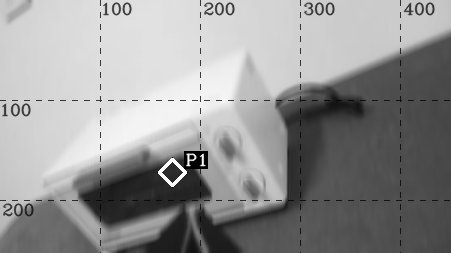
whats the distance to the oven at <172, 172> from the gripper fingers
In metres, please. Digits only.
0.423
